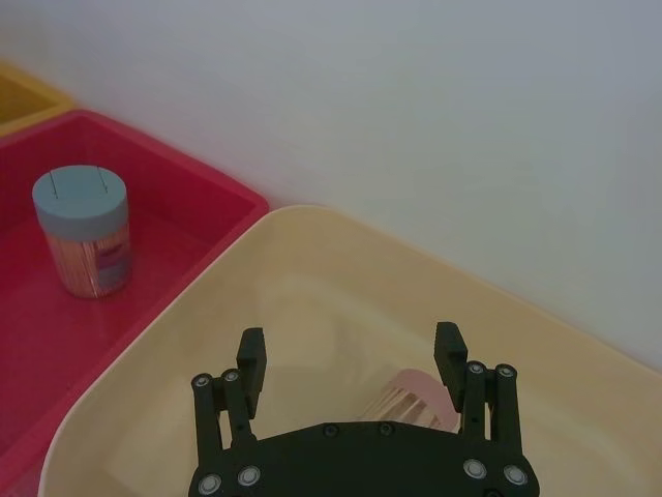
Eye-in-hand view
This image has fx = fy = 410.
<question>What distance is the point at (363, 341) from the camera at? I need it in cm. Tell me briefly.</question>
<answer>Maybe 31.7 cm.</answer>
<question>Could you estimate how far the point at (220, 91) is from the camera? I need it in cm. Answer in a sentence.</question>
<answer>It's roughly 28.5 cm from the lens.</answer>
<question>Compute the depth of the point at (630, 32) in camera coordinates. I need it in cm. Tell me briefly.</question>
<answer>Depth: 18.6 cm.</answer>
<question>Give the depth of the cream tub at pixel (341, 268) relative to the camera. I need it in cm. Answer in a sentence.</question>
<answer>I'd estimate 32.2 cm.</answer>
